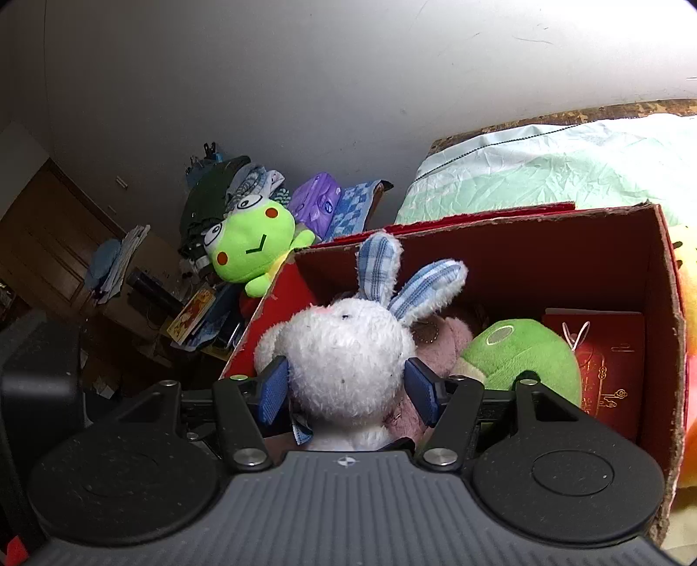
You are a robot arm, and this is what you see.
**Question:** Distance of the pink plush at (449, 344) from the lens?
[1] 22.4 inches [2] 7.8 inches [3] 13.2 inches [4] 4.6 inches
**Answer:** [2]

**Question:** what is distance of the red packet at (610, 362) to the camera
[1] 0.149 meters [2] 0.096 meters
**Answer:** [1]

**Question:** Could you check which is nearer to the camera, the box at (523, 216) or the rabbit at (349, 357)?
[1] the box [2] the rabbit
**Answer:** [2]

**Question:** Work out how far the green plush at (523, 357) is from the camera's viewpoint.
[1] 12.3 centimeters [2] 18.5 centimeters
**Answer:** [1]

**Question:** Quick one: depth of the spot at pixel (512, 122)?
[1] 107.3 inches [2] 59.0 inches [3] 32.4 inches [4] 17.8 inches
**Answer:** [4]

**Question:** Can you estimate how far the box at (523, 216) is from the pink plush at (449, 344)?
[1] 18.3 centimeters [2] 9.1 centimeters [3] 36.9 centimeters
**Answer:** [2]

